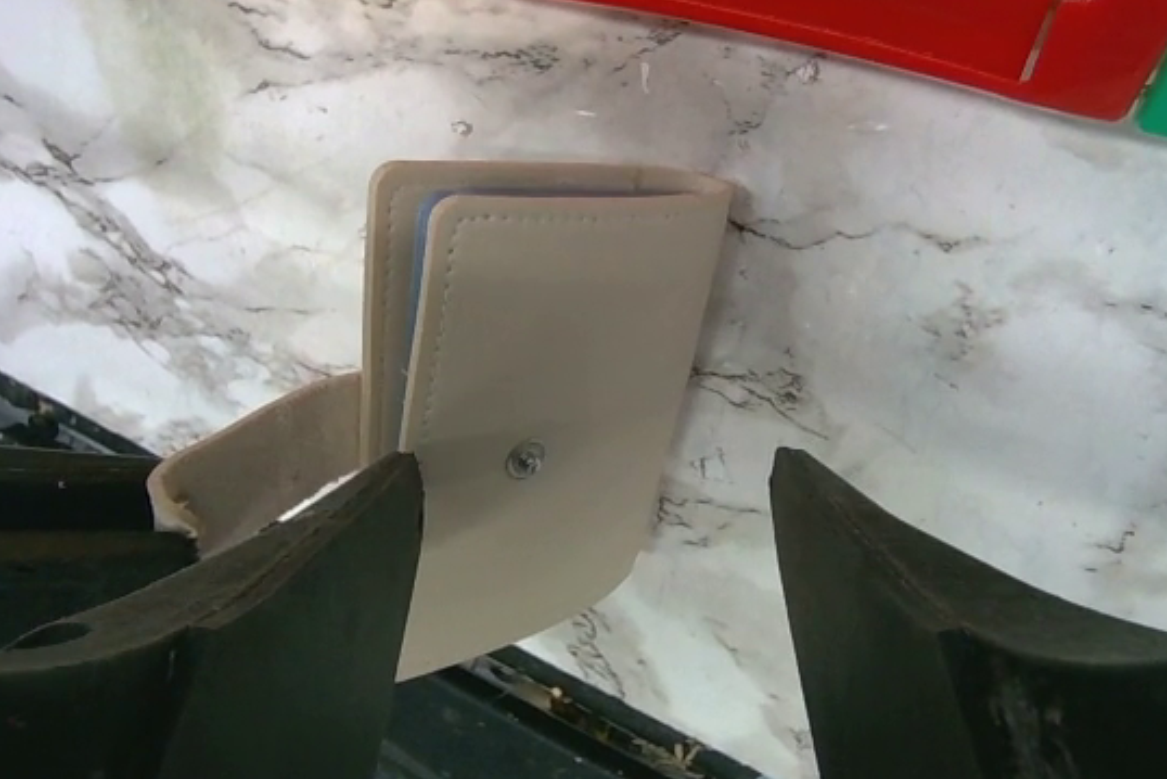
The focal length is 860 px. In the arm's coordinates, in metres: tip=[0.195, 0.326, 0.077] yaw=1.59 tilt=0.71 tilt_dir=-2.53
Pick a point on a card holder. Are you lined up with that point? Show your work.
Card holder: pixel (539, 294)
Going straight down, the gripper lands at: (718, 368)
Error right in the picture ≈ -0.015 m
Error up in the picture ≈ 0.028 m
Picture right, in the arm's axes = (cos(yaw), sin(yaw)) = (cos(1.59), sin(1.59)) = (-0.019, 1.000)
Picture up, in the arm's axes = (-sin(yaw), cos(yaw)) = (-1.000, -0.019)
Move = error right × picture right + error up × picture up = -0.015 × (-0.019, 1.000) + 0.028 × (-1.000, -0.019) = (-0.028, -0.016) m
Target = tip + move = (0.195, 0.326) + (-0.028, -0.016) = (0.167, 0.310) m
Length of the move = √((-0.028)² + (-0.016)²) = 0.032 m
Lined up (within 0.02 m)? 0.032 ≥ 0.02, so no
